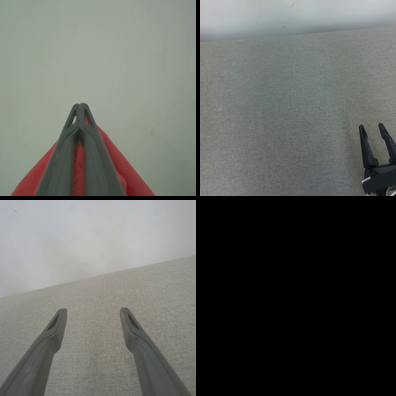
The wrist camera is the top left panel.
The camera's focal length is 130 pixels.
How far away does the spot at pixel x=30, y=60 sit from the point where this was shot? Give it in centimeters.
39.9 cm from the camera.

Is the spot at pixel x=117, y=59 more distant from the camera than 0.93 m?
No.

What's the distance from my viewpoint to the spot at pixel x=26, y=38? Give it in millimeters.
Estimated at 397 mm.

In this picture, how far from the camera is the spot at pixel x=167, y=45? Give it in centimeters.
It's about 48.5 cm away.

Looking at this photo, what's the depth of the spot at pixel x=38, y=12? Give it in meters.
It's about 0.404 m away.

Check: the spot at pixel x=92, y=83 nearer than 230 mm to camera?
No.

